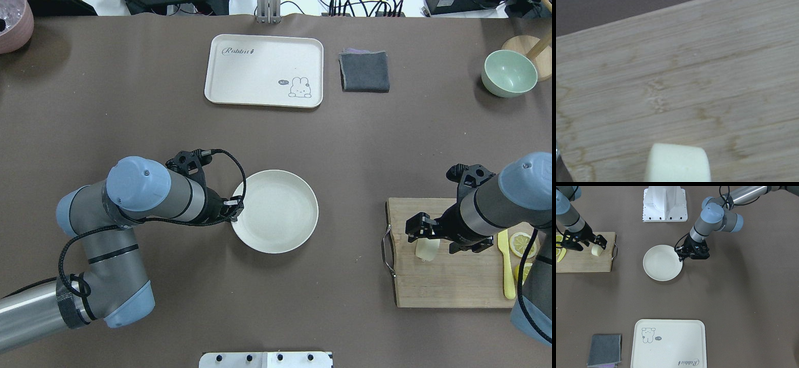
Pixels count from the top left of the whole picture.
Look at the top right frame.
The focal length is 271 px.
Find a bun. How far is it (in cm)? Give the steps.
Position in the image: (677, 176)
Opposite edges: (644, 177), (711, 177)
Span in the image = 711 − 644 = 67 px
Real span ≈ 3.5 cm
Distance from the camera = focal length × real span / span in the image = 271 × 3.5 / 67 = 14.2 cm
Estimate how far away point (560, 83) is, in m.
0.171
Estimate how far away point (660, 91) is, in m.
0.166
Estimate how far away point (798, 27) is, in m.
0.157
